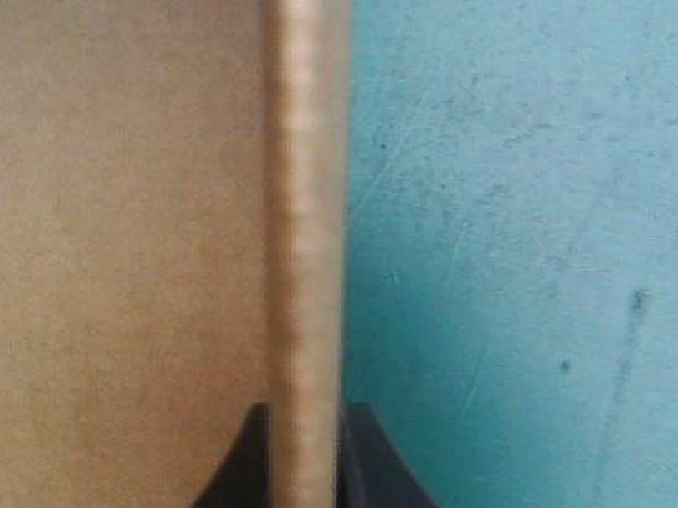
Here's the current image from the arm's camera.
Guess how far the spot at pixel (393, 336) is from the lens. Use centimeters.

34.3 cm or so.

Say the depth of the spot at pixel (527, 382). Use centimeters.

Looks like 33.2 cm.

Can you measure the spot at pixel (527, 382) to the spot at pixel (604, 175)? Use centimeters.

roughly 8.9 cm

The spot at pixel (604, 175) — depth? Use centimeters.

Close to 33.8 cm.

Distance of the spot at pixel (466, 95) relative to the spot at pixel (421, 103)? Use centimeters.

roughly 1.9 cm

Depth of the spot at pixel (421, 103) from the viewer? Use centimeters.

I'd estimate 35.5 cm.

